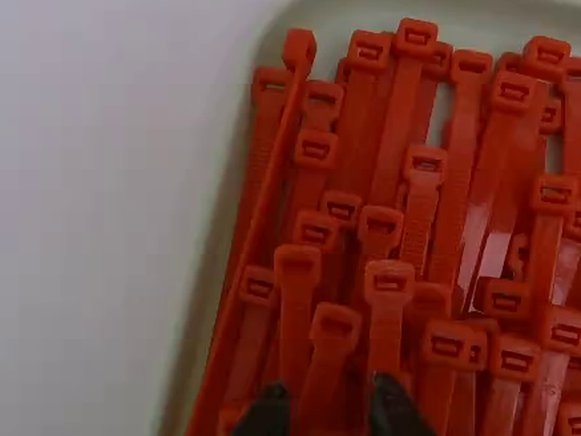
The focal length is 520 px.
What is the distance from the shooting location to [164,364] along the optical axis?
119 millimetres

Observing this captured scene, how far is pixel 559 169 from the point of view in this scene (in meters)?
0.118

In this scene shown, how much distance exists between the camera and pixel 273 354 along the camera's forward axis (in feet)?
0.363

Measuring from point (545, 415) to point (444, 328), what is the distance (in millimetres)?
28

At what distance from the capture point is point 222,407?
0.112 m

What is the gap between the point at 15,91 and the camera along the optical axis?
13.5cm

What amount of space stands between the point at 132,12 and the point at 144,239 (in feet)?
0.193

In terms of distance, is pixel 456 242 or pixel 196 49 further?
pixel 196 49

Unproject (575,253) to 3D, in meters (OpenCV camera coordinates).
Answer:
(0.063, 0.008, 0.110)

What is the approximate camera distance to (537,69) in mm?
114

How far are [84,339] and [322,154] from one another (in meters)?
0.070

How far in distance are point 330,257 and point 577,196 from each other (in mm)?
58

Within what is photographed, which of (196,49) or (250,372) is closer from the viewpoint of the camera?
(250,372)

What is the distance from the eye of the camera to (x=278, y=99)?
12.0 centimetres

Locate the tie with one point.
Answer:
(326,403)

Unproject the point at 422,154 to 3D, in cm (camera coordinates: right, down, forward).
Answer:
(3.0, -1.4, 11.4)

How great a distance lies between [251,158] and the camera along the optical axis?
0.394 feet
